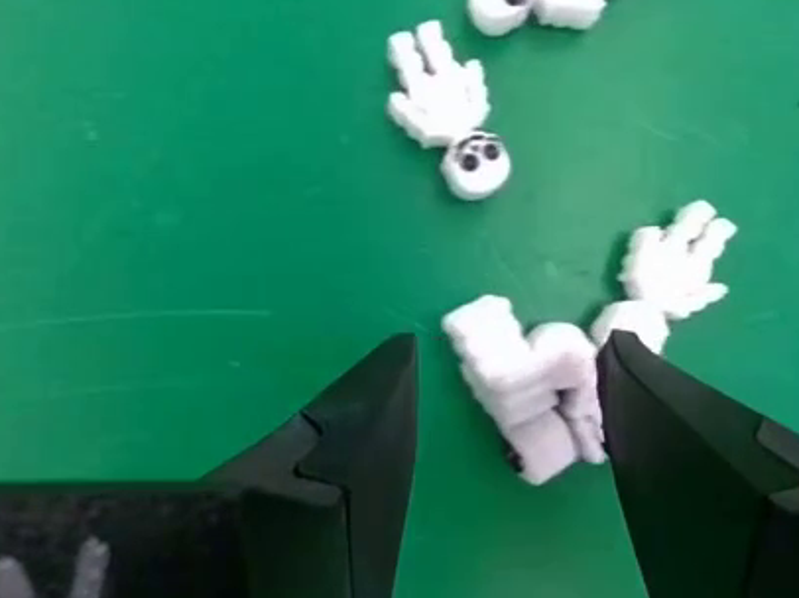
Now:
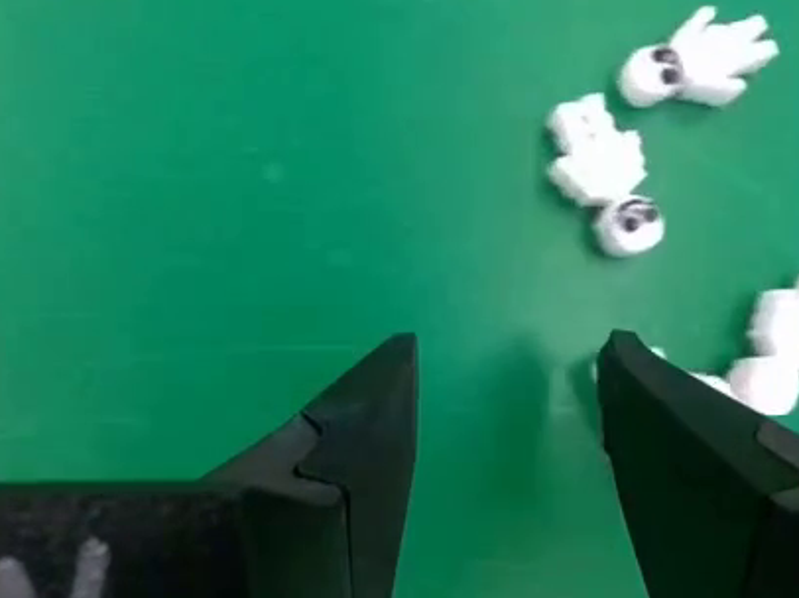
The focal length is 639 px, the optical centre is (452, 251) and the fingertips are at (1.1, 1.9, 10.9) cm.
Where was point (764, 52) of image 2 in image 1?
out of view
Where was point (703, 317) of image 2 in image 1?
[574, 261]
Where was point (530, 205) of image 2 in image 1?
[380, 147]
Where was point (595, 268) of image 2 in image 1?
[448, 212]
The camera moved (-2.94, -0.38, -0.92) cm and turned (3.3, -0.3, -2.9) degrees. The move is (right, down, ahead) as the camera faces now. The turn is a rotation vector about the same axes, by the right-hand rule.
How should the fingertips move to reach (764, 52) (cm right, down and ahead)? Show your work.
Same point in image 1: out of view, so can't triangulate
Depth by eye: about 14.0 cm
Right of the camera = (x - centre x) * depth / focal length = (764 - 452) * 14.0 / 639 = 6.8 cm
Down from the camera = (y - centre y) * depth / focal length = (52 - 251) * 14.0 / 639 = -4.4 cm
From the fingertips = (right, down, depth) - fingertips = (6.8, -4.4, 14.0) - (1.1, 1.9, 10.9) = (5.7, -6.3, 3.1) cm
If I closed now, would that point be between the fingertips? no
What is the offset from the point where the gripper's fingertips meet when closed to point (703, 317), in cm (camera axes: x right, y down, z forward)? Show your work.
Same point in image 1: (574, 261)
Lens distortion: small
With the camera's turn undone = (574, 261) rotated by (-3.3, 0.3, 2.9) degrees = (576, 304)
Shift in x = 576 - 703 = -127 px
Pixels from centre = 576 - 452 = 124 px
Depth = (focal length * move right - pixels from centre * move ahead) / shift = (639 * (-2.94) - 124 * (-0.92)) / (-127) = (-1878.66 - (-114.08)) / (-127) = -1764.58 / (-127) = 13.9 cm
Right of the camera = (x - centre x) * depth / focal length = (703 - 452) * 13.9 / 639 = 5.5 cm
Down from the camera = (y - centre y) * depth / focal length = (317 - 251) * 13.9 / 639 = 1.4 cm
From the fingertips = (right, down, depth) - fingertips = (5.5, 1.4, 13.9) - (1.1, 1.9, 10.9) = (4.4, -0.5, 3.0) cm
If I closed now, would that point be between the fingertips? no
